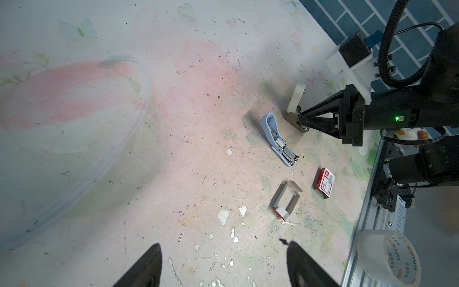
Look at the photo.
How much more forward travel do the fingers need to be level with the red-and-white box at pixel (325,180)?
0.210 meters

how much do we shift the wrist sideways to center the fingers on the red-and-white box
0.213 meters right

